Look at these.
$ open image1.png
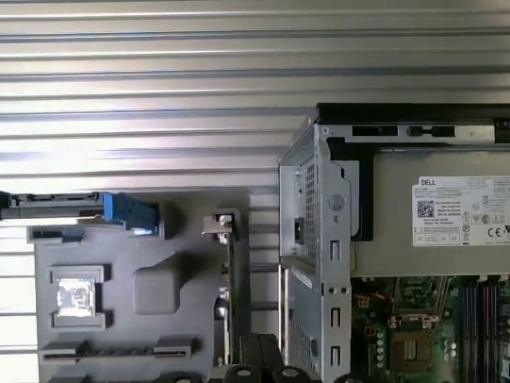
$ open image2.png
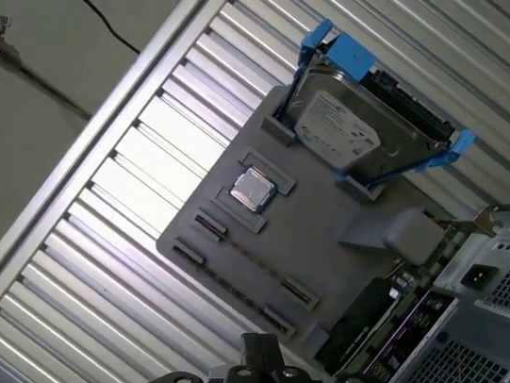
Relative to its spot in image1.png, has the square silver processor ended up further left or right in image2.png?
right
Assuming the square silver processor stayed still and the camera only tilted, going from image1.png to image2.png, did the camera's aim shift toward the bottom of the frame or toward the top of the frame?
toward the bottom of the frame
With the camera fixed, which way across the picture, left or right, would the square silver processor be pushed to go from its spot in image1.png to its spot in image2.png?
right
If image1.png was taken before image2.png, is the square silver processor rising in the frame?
yes
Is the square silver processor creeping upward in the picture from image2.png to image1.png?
no
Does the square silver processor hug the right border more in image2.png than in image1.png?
yes
